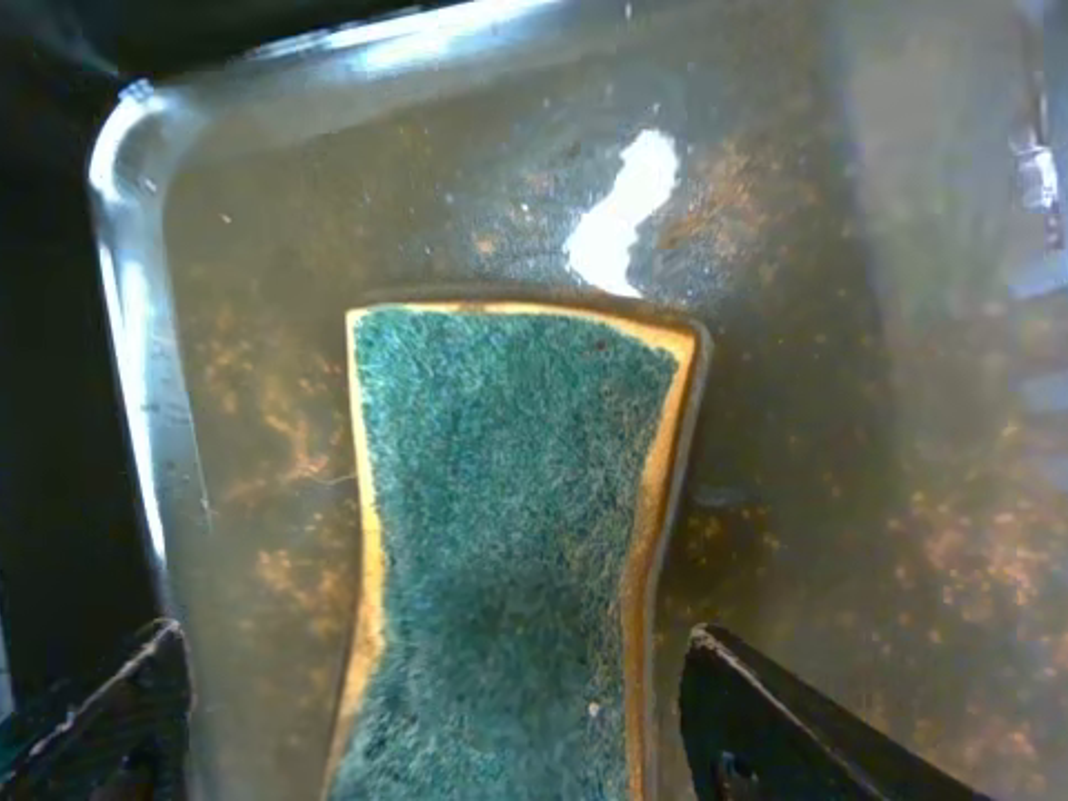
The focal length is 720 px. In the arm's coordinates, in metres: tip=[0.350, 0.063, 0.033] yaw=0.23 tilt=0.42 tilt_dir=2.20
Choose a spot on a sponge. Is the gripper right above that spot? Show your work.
Sponge: pixel (517, 501)
Where the gripper would land: (449, 618)
Offset right in the image ≈ 0.010 m
Offset up in the image ≈ 0.018 m
Image right, in the arm's axes = (cos(yaw), sin(yaw)) = (cos(0.23), sin(0.23)) = (0.974, 0.228)
Image up, in the arm's axes = (-sin(yaw), cos(yaw)) = (-0.228, 0.974)
Move = offset right · image right + offset up · image up = 0.010 · (0.974, 0.228) + 0.018 · (-0.228, 0.974) = (0.006, 0.020) m
New position = tip + move = (0.350, 0.063) + (0.006, 0.020) = (0.356, 0.083) m
Length of the move = √(0.006² + 0.020²) = 0.021 m
Lined up (within 0.02 m)? 0.021 ≥ 0.02, so no
